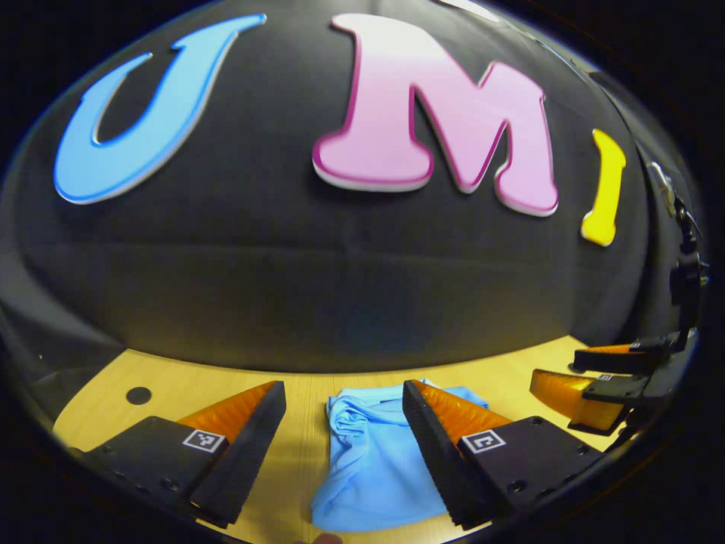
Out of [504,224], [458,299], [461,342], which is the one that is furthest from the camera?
[461,342]

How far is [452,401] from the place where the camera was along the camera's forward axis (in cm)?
10.5

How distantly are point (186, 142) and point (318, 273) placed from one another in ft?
0.679

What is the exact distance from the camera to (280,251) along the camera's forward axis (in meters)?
0.227

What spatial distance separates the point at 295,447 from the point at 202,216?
0.316 m

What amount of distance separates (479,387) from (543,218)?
1.022 feet

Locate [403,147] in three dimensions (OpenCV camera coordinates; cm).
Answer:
(4.0, -13.2, 20.1)

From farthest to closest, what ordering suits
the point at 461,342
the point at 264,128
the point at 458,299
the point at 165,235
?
1. the point at 461,342
2. the point at 458,299
3. the point at 165,235
4. the point at 264,128

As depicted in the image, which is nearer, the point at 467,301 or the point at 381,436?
the point at 381,436

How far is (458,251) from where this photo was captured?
0.265 m

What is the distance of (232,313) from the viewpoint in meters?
0.255

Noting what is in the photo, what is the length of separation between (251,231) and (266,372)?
271 mm

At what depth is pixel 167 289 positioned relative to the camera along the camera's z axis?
0.721ft

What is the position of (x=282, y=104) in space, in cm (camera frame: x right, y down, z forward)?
(-7.0, -17.2, 16.1)

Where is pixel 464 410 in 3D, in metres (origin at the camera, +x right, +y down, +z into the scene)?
(0.051, 0.077, 0.094)

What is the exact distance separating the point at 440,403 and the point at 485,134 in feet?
0.958

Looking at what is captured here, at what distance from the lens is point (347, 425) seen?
0.246 m

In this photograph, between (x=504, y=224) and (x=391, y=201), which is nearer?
(x=391, y=201)

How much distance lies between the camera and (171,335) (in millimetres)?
262

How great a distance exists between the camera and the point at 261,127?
6.58 inches

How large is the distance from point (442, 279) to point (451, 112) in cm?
21.9

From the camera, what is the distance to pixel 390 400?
314 mm

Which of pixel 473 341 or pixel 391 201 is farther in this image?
pixel 473 341
